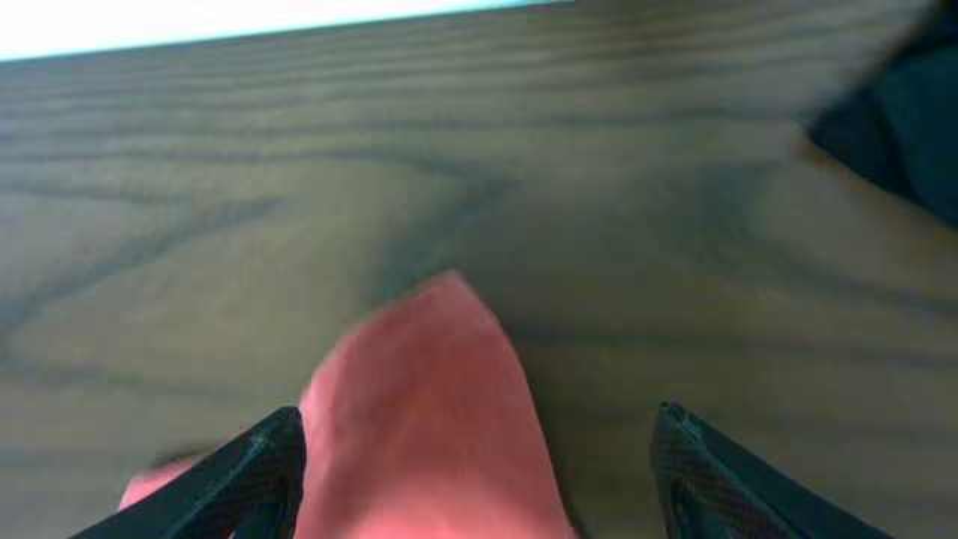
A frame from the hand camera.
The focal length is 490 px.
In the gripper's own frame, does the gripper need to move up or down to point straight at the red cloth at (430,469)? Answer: down
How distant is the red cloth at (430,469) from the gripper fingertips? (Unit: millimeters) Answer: 36 millimeters
